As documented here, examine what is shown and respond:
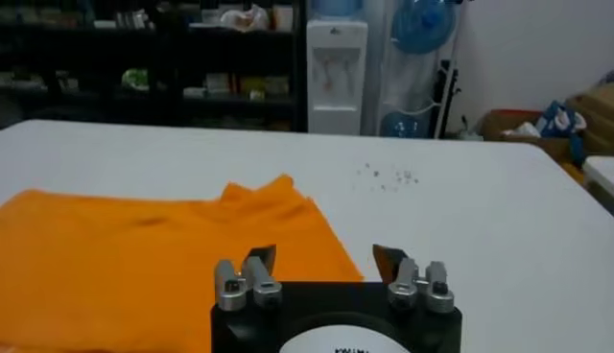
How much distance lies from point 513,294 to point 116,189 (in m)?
0.59

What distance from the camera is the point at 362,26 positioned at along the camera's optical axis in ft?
4.93

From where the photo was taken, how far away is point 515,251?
400mm

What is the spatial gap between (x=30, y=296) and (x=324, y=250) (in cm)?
33.6

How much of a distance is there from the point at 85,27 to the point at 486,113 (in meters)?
2.47

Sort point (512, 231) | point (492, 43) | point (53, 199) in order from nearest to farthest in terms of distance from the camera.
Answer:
point (512, 231), point (53, 199), point (492, 43)

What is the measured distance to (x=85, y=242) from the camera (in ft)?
1.37

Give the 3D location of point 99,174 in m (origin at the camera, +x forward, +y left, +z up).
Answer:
(0.568, 0.385, 0.007)

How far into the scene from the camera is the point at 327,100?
67.78 inches

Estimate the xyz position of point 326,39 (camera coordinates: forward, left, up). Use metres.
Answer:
(1.533, -0.079, 0.675)

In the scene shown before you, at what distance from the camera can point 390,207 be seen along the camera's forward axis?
0.48 metres

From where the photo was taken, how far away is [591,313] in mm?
326

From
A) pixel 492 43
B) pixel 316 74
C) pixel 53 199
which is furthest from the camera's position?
pixel 492 43

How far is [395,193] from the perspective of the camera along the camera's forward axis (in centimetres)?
50.9

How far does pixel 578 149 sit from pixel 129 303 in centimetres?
208.0

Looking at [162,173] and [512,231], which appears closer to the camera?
[512,231]

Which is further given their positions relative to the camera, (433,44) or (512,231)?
(433,44)

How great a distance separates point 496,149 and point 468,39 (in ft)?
4.95

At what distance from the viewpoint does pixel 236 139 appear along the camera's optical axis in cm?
67.9

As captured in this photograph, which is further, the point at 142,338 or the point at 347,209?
the point at 347,209

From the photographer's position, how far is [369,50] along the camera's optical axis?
1841 mm

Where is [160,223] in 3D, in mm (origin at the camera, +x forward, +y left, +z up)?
(447, 214, -66)

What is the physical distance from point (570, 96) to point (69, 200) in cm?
250.2
